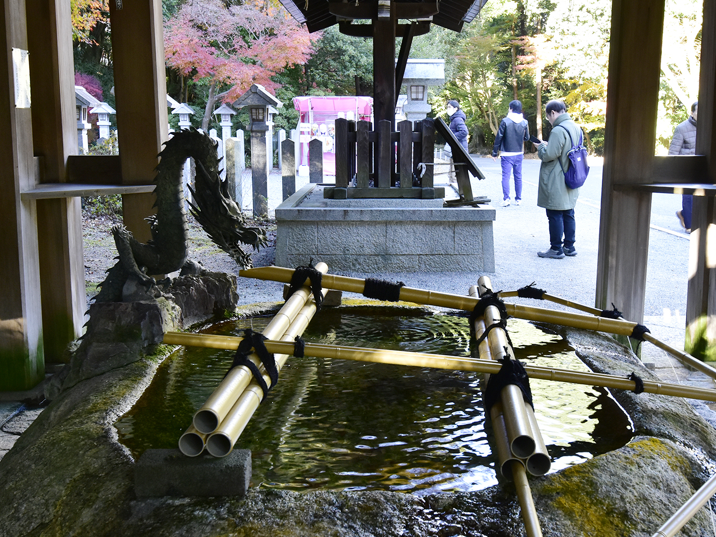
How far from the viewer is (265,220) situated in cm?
1028

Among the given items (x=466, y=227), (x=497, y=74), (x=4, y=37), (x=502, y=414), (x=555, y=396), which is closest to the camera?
(x=502, y=414)

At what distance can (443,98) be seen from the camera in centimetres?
2996

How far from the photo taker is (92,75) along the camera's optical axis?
822 inches

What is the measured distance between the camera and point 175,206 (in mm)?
2818

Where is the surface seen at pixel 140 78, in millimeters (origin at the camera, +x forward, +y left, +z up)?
(4127, 1228, 1077)

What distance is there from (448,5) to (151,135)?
555 cm

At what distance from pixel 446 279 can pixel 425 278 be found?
0.20m

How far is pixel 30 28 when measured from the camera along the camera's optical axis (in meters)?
4.01

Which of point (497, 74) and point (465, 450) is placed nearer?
point (465, 450)

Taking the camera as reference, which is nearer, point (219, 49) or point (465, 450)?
point (465, 450)

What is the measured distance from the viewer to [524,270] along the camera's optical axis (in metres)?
6.90

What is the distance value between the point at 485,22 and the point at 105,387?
28063mm

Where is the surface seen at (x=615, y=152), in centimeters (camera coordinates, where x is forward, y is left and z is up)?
(387, -140, 63)

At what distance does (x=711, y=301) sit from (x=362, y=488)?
10.4 ft

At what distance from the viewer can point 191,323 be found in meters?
3.08

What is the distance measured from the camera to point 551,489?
1.57 meters

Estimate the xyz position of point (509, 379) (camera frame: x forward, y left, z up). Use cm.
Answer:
(182, -39, -28)

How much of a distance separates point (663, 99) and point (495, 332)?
62.4 feet

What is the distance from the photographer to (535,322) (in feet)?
10.7

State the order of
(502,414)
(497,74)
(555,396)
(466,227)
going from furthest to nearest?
(497,74) > (466,227) > (555,396) > (502,414)

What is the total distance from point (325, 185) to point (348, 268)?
9.10ft

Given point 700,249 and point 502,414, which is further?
point 700,249
